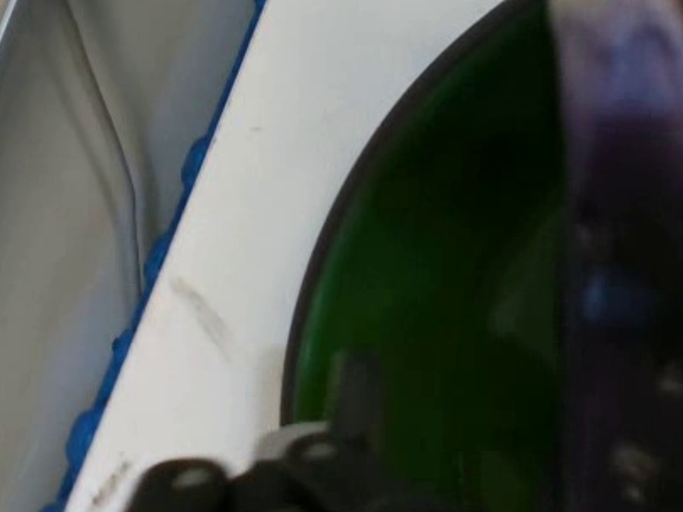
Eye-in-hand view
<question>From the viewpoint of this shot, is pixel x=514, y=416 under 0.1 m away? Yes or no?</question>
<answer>no</answer>
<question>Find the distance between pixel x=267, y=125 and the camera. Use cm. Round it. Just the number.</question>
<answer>29</answer>
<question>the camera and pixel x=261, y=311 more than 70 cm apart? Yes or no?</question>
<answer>no</answer>
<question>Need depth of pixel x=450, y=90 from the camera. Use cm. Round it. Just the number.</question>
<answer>25</answer>
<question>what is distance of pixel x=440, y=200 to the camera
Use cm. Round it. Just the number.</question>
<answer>26</answer>
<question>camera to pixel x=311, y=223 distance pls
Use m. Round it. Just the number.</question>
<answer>0.28</answer>
